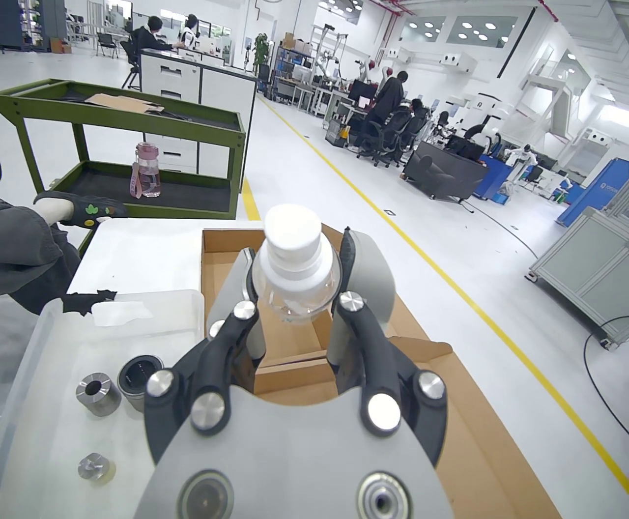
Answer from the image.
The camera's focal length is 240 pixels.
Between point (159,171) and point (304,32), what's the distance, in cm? 719.9 centimetres
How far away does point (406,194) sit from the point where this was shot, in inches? 131.6 inches
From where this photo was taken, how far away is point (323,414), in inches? 2.3 inches
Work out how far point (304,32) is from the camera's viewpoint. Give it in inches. 230.5 inches
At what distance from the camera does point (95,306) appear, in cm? 31.6 centimetres
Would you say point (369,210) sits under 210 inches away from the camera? yes
